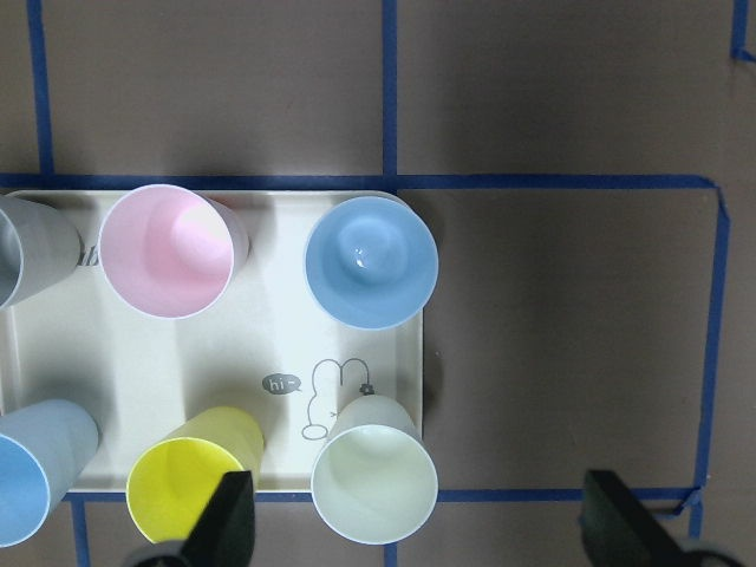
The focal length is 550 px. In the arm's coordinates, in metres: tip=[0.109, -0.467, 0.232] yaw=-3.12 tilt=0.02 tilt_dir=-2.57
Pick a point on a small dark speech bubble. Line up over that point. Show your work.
Small dark speech bubble: pixel (279, 384)
Going straight down, the gripper lands at: (395, 330)
Gap right in the image: about -0.087 m
Gap up in the image: about -0.039 m
Image right, in the arm's axes = (cos(yaw), sin(yaw)) = (cos(-3.12), sin(-3.12)) = (-1.000, -0.022)
Image up, in the arm's axes = (-sin(yaw), cos(yaw)) = (0.022, -1.000)
Move = gap right * image right + gap up * image up = -0.087 * (-1.000, -0.022) + (-0.039) * (0.022, -1.000) = (0.086, 0.041) m
New position = tip + move = (0.109, -0.467) + (0.086, 0.041) = (0.195, -0.426) m
Length of the move = sqrt(0.086^2 + 0.041^2) = 0.095 m
Already lined up (within 0.02 m)? 0.095 >= 0.02, so no
